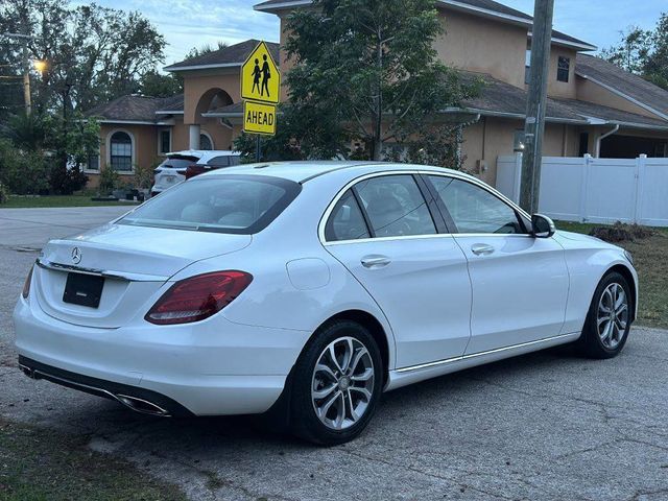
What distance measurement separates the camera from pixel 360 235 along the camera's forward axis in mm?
5031

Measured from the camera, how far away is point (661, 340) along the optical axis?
7.82 m

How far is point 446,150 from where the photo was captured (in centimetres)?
1559

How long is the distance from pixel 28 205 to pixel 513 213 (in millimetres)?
21098

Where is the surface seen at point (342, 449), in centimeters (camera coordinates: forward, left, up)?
(468, -5, -114)

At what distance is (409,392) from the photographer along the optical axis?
5.88 metres

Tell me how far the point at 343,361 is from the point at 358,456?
0.54 metres

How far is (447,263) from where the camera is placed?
5379mm

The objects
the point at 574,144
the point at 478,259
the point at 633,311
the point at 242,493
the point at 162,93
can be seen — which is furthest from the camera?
the point at 162,93

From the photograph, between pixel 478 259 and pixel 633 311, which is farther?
pixel 633 311

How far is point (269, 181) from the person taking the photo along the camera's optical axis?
5.19m

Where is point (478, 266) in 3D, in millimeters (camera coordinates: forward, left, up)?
(5602, -991, -111)

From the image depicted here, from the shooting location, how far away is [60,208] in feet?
76.5

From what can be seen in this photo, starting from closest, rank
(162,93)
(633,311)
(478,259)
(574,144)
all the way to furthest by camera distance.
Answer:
(478,259) → (633,311) → (574,144) → (162,93)

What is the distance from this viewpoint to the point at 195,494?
402 cm

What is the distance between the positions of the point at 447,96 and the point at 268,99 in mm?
4848

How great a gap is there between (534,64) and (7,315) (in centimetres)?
837

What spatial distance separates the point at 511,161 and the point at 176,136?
1862cm

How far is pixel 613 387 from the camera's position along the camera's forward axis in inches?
239

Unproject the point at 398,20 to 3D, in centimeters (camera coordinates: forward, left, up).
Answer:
(1430, -112, 403)

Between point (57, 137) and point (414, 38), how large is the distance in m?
21.8

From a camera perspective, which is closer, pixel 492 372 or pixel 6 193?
pixel 492 372
